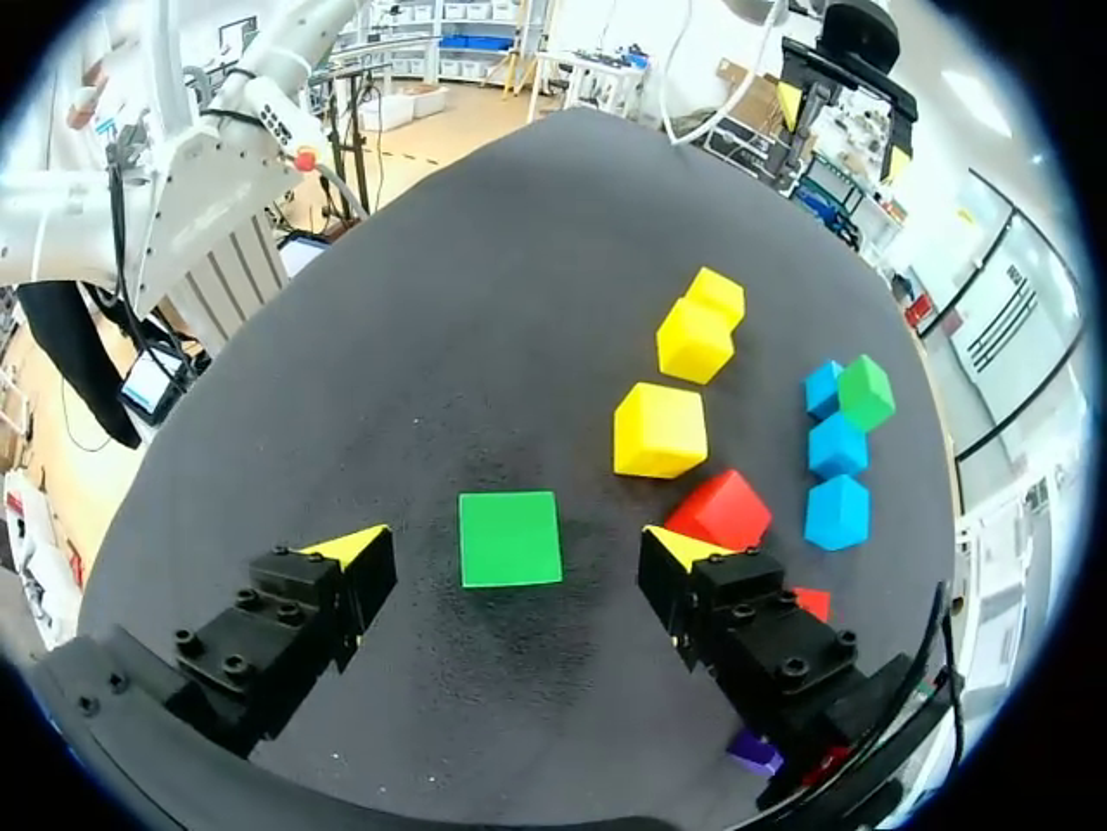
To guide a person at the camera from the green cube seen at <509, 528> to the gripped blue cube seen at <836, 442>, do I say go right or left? right
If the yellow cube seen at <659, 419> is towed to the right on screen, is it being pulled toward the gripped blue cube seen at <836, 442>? yes
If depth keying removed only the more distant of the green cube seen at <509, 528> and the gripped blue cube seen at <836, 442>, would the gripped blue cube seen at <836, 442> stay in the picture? no
